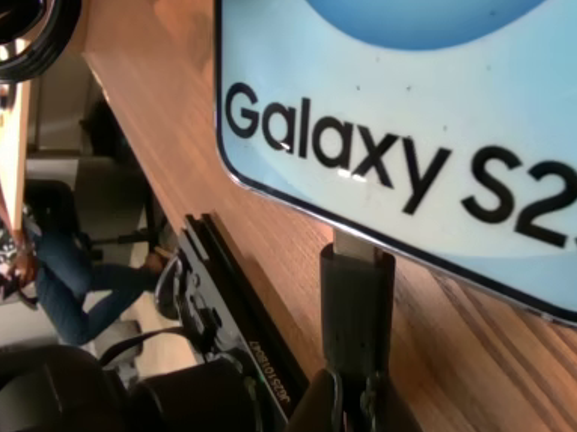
farther object (point (540,366) | point (85,267)): Point (85,267).
point (73,89) observed depth: 204 cm.
farther from viewpoint point (170,286) vs point (39,203): Point (39,203).
point (335,11) observed depth: 6 cm.
